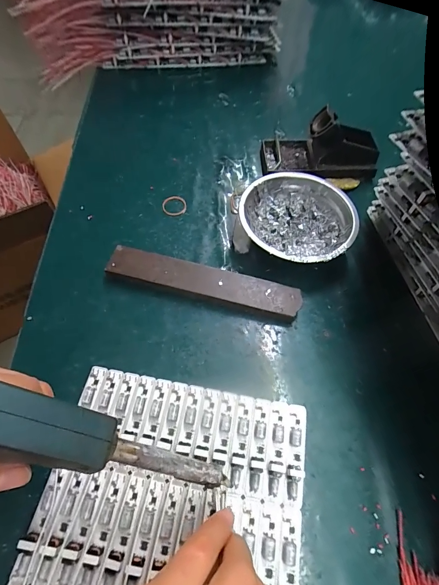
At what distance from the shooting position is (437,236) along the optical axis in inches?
10.90

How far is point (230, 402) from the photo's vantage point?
10.73 inches

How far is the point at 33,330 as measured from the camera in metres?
0.309

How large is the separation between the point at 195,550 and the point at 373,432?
6.77 inches

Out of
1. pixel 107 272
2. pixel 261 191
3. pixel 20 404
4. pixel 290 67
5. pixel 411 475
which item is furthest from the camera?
pixel 290 67

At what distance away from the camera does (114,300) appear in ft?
1.083

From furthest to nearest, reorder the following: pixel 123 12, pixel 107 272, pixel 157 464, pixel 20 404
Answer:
1. pixel 123 12
2. pixel 107 272
3. pixel 157 464
4. pixel 20 404

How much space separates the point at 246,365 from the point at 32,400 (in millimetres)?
183

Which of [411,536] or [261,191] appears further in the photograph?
[261,191]

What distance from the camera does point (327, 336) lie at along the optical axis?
12.14 inches

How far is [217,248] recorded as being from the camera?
361 mm

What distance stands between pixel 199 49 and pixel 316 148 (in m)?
0.296

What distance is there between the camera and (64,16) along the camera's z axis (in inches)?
18.89

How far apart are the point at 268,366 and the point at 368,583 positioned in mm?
163

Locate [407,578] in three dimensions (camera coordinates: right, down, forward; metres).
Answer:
(0.130, 0.198, 0.215)

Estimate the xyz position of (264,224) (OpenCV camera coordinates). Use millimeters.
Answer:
(53, -80, 367)

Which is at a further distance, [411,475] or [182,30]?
[182,30]

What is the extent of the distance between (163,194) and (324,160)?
212 millimetres

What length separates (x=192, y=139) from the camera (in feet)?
1.501

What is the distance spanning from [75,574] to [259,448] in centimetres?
15.0

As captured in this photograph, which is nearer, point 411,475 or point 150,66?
point 411,475

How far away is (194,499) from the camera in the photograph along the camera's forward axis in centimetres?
23.7

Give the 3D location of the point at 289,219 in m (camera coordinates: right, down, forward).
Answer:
(0.083, -0.087, 0.370)
